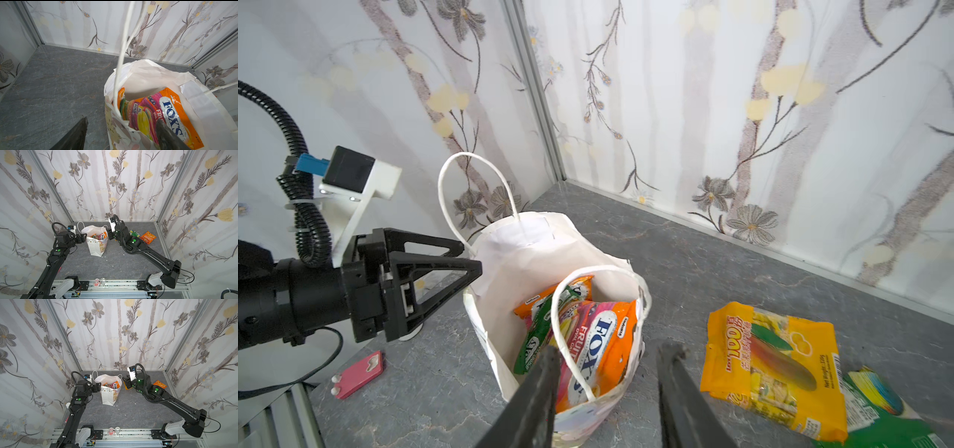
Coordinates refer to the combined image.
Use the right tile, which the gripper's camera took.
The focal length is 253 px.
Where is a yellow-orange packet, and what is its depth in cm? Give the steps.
Location: (772, 369)
Endpoints: (769, 418), (791, 316)
Apparent span = √((791 − 769)² + (418 − 316)²) = 104 px
Physical span ≈ 14.2 cm
Depth = focal length × physical span ÷ apparent span = 253 × 14.2 ÷ 104 = 34.5 cm
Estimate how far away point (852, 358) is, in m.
0.401
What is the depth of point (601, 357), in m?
0.278
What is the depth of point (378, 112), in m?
0.472
